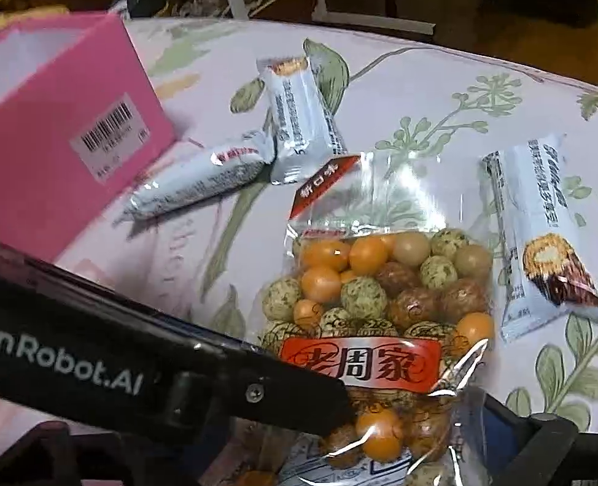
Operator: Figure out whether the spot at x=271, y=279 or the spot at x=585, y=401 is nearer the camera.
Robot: the spot at x=585, y=401
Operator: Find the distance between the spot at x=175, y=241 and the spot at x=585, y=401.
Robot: around 22.0 cm
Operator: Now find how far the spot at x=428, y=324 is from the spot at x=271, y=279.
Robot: around 9.0 cm
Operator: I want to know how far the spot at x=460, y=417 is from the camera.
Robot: around 12.1 cm
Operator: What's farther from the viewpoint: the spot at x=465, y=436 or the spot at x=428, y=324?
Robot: the spot at x=428, y=324
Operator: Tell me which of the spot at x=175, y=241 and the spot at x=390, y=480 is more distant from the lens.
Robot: the spot at x=175, y=241
